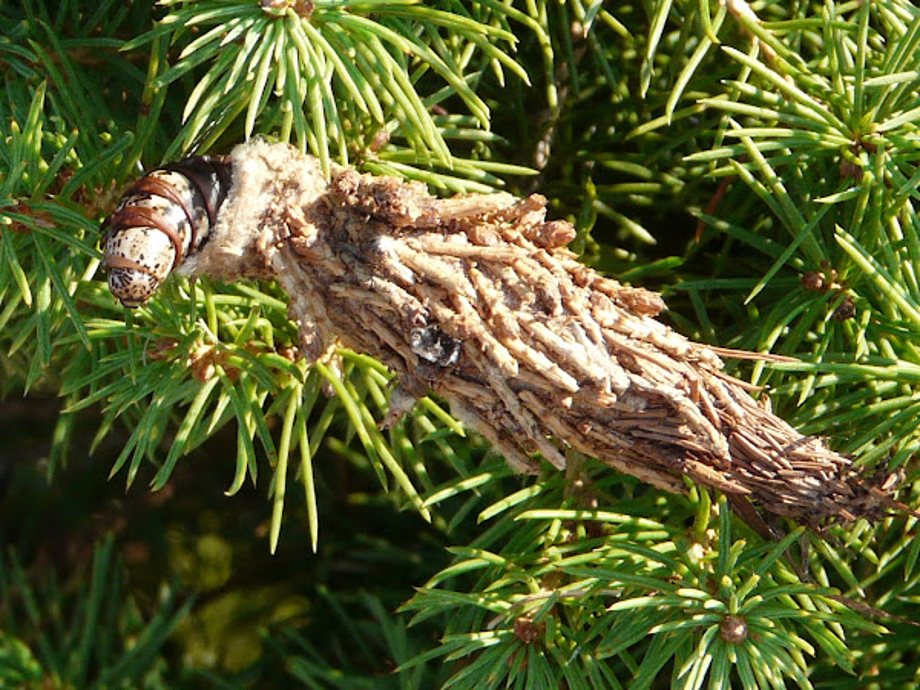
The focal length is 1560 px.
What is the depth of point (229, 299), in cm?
9.1
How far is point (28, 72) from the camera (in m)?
0.089
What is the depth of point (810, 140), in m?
0.086
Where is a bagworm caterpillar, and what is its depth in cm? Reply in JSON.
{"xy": [499, 331], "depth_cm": 7.9}
